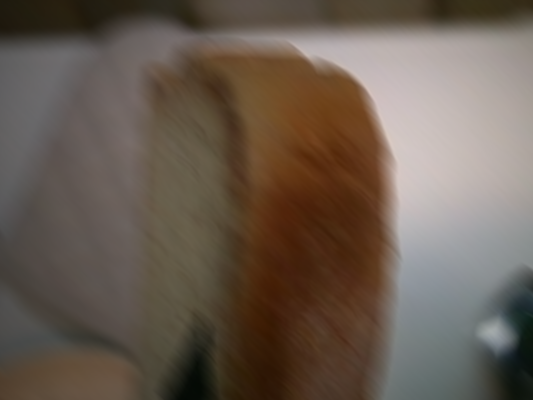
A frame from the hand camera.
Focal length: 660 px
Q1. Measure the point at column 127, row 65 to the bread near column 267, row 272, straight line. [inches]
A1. 19.7 inches

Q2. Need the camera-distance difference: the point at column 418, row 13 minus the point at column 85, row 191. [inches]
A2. 9.2 inches

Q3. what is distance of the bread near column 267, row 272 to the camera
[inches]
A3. 2.6 inches

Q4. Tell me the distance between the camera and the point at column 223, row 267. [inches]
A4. 2.7 inches

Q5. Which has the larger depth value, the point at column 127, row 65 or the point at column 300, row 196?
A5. the point at column 127, row 65

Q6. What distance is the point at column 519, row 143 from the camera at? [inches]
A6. 19.6 inches

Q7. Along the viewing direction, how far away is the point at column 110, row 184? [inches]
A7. 19.1 inches

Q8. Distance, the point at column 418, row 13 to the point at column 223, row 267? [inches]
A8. 27.6 inches

